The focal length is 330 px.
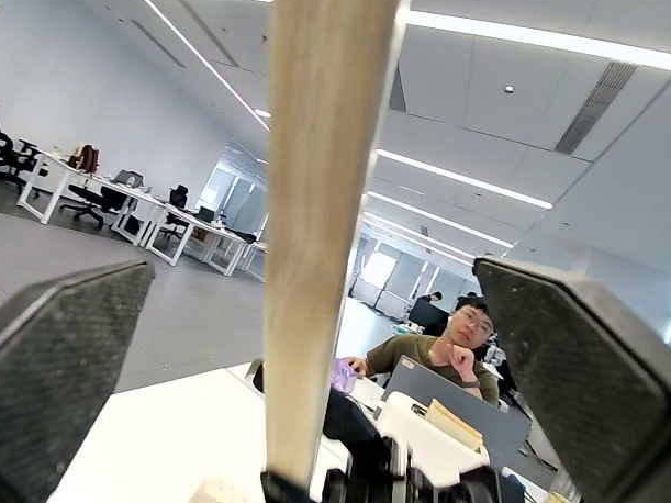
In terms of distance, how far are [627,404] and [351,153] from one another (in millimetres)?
54

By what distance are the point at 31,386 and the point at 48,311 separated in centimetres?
1.2

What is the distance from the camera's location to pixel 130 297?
83 millimetres

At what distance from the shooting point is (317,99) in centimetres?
4.8

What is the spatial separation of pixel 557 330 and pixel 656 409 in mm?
19

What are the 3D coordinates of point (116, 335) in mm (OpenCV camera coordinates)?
(-52, 20, 78)

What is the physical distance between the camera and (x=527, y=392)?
0.228 feet

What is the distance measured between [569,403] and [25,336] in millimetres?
89

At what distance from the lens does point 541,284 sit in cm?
6.6

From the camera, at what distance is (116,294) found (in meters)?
0.077

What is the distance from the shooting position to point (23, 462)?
0.154 feet

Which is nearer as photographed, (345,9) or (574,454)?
(345,9)

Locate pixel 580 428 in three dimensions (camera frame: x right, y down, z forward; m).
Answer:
(0.041, 0.030, 0.056)

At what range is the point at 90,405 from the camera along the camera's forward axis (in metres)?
0.067

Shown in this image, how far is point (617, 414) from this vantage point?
4.9 centimetres

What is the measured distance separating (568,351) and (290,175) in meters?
0.057

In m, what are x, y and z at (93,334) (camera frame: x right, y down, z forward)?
(-0.050, 0.017, 0.069)

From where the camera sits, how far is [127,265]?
0.270 ft
